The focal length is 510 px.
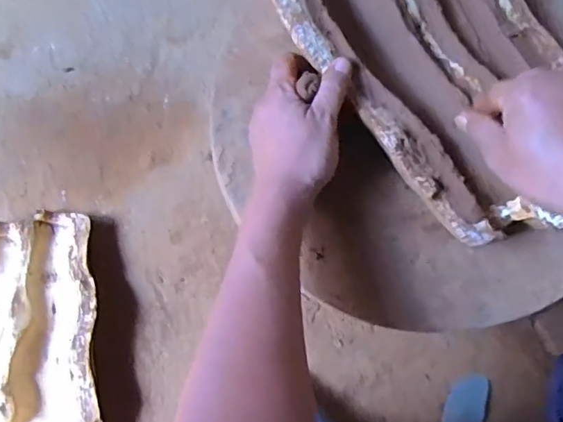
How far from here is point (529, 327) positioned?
2.463ft

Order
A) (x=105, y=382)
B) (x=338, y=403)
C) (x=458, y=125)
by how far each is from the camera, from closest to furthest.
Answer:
(x=458, y=125) → (x=105, y=382) → (x=338, y=403)

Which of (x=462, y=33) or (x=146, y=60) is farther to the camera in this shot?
(x=146, y=60)

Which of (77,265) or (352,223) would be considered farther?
(77,265)

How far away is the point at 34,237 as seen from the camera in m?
0.69

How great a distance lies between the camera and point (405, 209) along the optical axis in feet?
1.57

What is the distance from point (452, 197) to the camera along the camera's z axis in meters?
0.43

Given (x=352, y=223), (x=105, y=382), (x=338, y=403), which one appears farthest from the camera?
(x=338, y=403)

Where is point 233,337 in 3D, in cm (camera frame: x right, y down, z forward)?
(-3.2, 7.9, 33.0)

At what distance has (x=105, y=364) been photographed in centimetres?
66.2

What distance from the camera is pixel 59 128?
2.452 feet

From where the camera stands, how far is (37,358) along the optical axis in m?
0.67

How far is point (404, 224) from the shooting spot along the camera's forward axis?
0.48m

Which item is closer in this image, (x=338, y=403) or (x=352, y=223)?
(x=352, y=223)

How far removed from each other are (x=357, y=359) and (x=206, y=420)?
0.47 metres

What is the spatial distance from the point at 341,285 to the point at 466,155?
0.15 metres

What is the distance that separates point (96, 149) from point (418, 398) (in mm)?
575

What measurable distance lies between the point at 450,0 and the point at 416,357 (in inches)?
18.67

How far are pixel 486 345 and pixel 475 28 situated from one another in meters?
0.45

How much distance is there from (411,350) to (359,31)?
0.46m

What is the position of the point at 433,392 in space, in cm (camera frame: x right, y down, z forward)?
(20.0, 24.2, 73.9)

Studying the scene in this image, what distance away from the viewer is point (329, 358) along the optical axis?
732 mm

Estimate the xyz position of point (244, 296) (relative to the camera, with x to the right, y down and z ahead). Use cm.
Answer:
(-2.6, 5.6, 34.8)
